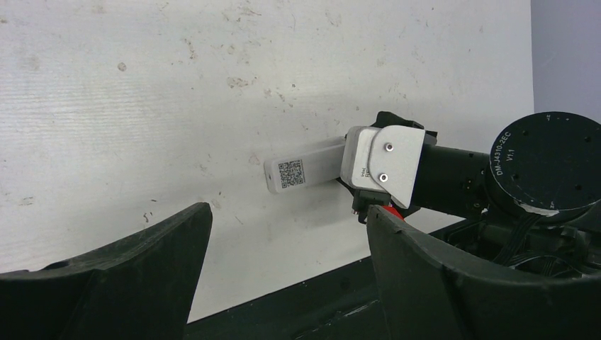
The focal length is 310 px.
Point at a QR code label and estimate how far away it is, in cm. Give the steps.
Pixel: (290, 168)
Opposite edges: (289, 161), (294, 185)
Apparent span = √((294 - 289)² + (185 - 161)²) = 25 px
Physical span ≈ 2.5 cm
Distance = focal length · physical span / apparent span = 310 · 2.5 / 25 = 31.0 cm
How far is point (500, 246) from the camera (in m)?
0.48
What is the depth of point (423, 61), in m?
0.45
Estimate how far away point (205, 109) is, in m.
0.29
